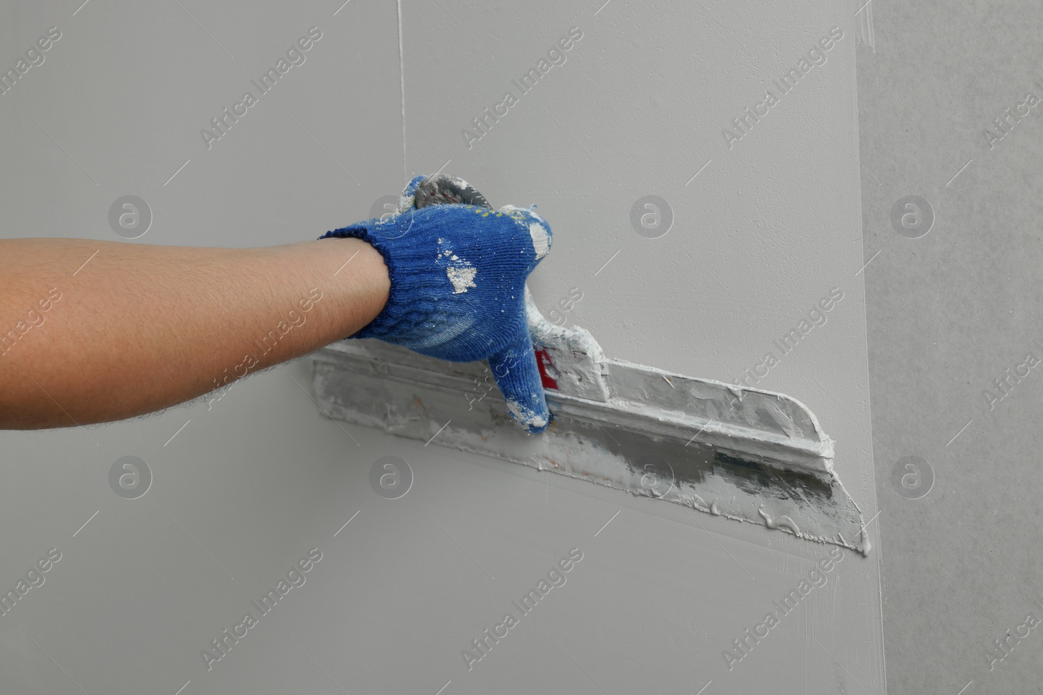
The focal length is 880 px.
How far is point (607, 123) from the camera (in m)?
0.665
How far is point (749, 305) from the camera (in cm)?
62.6
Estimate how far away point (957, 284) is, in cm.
54.9
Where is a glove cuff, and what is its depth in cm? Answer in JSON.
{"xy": [403, 283], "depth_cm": 58.5}
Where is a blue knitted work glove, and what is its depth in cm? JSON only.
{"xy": [462, 286], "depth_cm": 60.6}
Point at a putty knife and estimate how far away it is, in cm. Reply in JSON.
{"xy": [605, 422], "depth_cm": 70.2}
